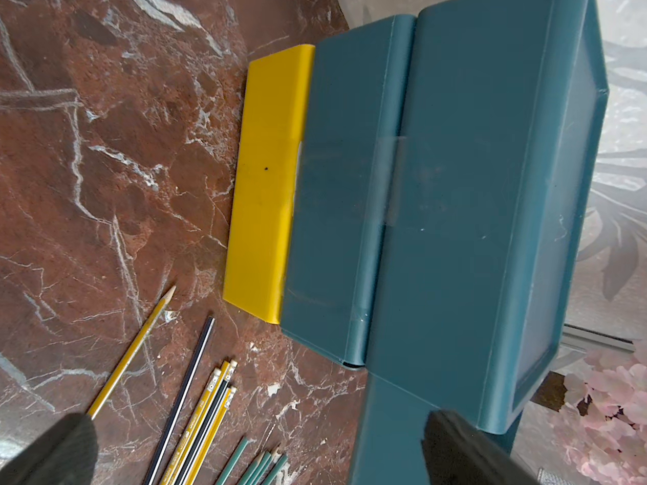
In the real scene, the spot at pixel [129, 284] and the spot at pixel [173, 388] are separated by 0.103 metres, point to point.
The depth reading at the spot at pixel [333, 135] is 0.236 metres.
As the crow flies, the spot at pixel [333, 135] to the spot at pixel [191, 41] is 0.138 metres.
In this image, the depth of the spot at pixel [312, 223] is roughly 0.244 metres.
